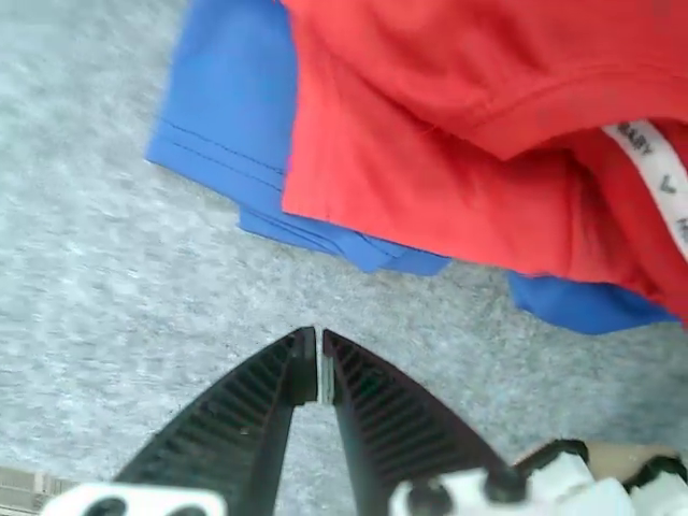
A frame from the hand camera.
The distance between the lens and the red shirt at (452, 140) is 15.5 cm.
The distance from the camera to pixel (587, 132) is 13.8 cm.
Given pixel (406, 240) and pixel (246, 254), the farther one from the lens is pixel (246, 254).
